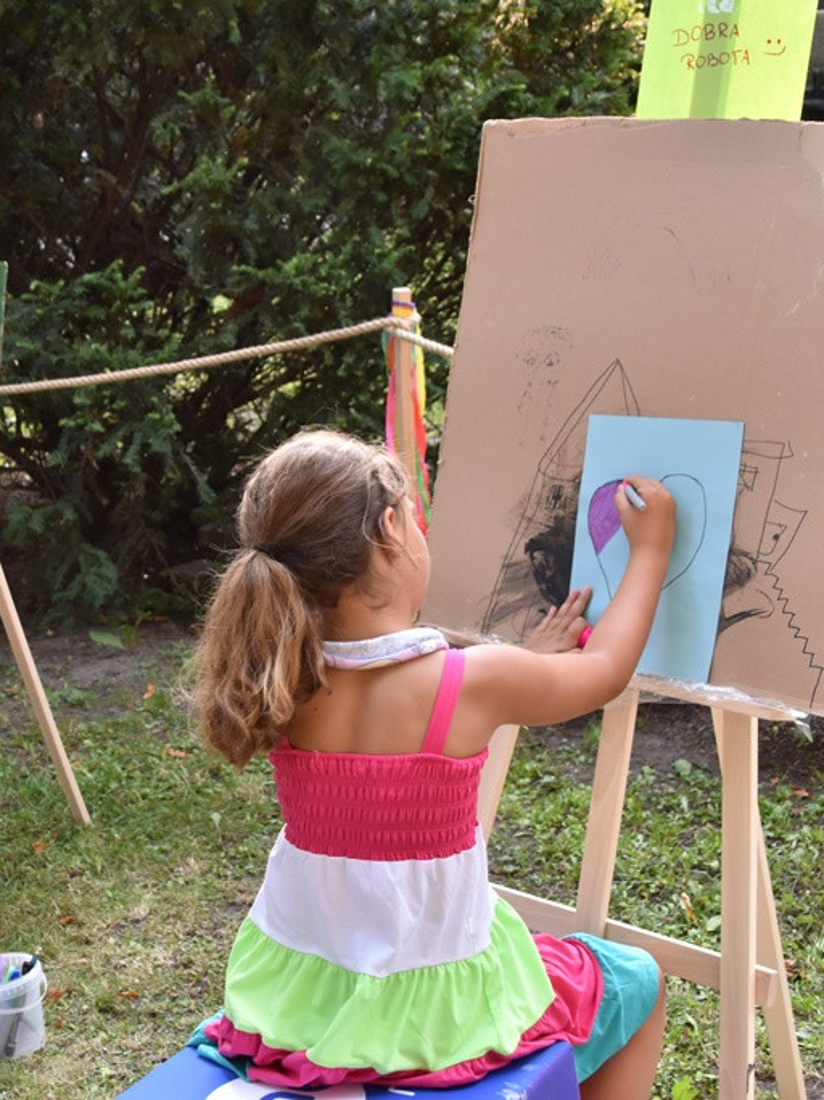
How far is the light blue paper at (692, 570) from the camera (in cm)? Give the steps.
Endpoints: (671, 418), (640, 675)
Real span: about 37.6 cm
Span in pixels = sqrt((671 - 640)^2 + (675 - 418)^2) = 259 px
Focal length: about 1470 px
Distance from the camera = focal length * real span / span in pixels = 1470 * 37.6 / 259 = 213.4 cm
